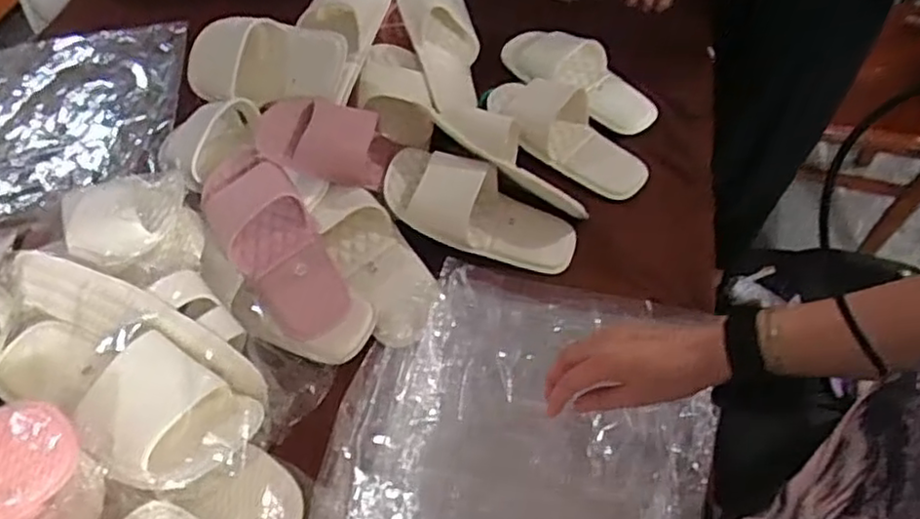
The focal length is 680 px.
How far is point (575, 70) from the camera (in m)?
0.877
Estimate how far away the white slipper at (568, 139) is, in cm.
85.0
